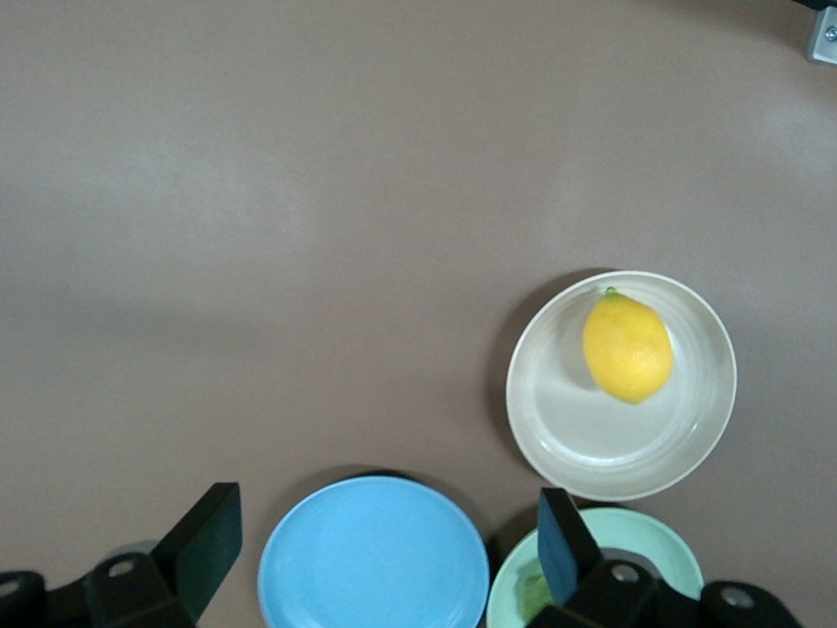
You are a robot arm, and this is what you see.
Which direction on screen, down or up, brings the plate at (603, 448) to the lemon? up
quick one: does the plate at (603, 448) have to move left or right to line up with the gripper? left
Is the robot hand farther left than the lemon? Write 1 for yes and 0 for no. 1
Would the gripper fingertips overshoot the lemon given a forward move of 50 centimeters? Write 1 for yes and 0 for no. 1
Would the gripper's fingertips be past the plate at (603, 448) after a 10 centimeters push forward? Write 1 for yes and 0 for no. 0
